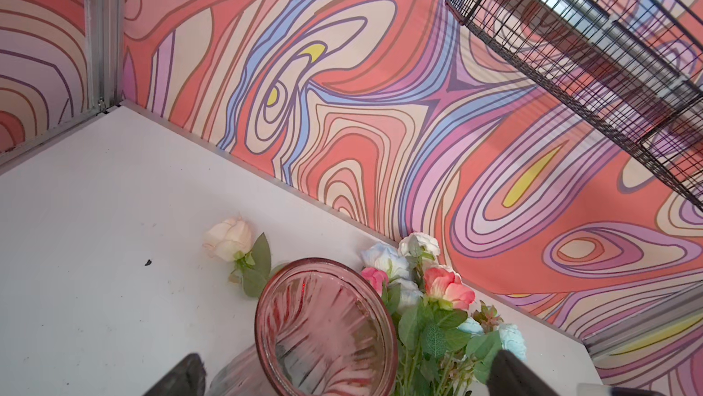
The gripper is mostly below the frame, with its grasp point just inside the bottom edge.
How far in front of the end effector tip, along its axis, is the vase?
10.9 cm
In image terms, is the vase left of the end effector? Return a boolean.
true
